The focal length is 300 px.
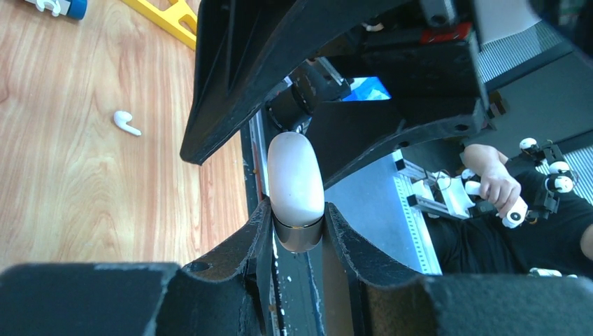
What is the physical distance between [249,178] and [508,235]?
35.51 inches

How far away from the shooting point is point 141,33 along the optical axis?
0.388m

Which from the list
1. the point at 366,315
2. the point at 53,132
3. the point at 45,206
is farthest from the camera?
the point at 53,132

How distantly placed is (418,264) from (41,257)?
701mm

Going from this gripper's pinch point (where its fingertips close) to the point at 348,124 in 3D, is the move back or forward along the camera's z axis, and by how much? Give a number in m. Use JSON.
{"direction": "forward", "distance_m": 0.038}

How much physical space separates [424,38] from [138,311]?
0.140 meters

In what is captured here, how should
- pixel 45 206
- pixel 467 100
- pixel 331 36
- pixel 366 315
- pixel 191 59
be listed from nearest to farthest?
pixel 366 315, pixel 331 36, pixel 467 100, pixel 45 206, pixel 191 59

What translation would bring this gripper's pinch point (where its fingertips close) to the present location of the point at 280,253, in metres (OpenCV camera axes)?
(-0.028, 0.095, 0.263)

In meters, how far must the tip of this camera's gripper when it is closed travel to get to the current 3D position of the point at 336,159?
0.046

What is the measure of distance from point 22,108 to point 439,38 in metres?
0.330

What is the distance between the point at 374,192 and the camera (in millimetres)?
695

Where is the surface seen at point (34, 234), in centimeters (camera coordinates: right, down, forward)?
(-20.8, 4.9, 23.3)

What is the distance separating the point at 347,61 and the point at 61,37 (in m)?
0.316

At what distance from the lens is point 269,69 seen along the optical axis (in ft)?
0.374

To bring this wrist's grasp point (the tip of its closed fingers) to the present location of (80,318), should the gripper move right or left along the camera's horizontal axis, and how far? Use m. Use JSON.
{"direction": "left", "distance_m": 0.021}

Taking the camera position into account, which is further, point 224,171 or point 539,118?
point 539,118

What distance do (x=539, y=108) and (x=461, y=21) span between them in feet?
14.647

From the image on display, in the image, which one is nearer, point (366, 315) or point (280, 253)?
point (366, 315)

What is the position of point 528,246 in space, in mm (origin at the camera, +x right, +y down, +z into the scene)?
(676, 224, 893)

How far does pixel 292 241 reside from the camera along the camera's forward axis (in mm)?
125

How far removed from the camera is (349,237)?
98mm

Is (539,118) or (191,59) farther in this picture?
(539,118)

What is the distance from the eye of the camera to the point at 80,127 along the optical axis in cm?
28.8

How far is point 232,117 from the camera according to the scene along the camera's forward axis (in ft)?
0.409

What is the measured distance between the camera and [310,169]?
12.5cm

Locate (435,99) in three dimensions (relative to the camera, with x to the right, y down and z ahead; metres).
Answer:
(0.071, -0.038, 0.160)

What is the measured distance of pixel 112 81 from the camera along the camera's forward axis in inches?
13.06
